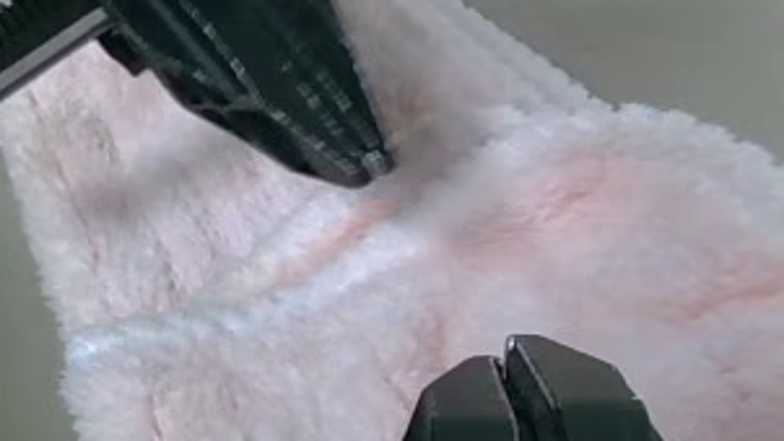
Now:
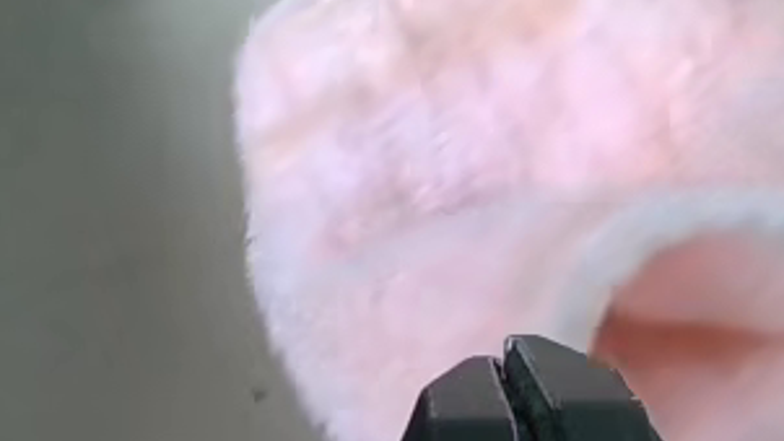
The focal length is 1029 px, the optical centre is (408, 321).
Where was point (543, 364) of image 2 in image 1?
on the gripper
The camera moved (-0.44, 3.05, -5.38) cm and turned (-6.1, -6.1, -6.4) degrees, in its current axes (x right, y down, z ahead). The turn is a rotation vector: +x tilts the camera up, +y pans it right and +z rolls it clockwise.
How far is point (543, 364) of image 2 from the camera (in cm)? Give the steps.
Same point in image 1: it moves with the camera, so can't triangulate
Depth by eye ≈ 8.4 cm
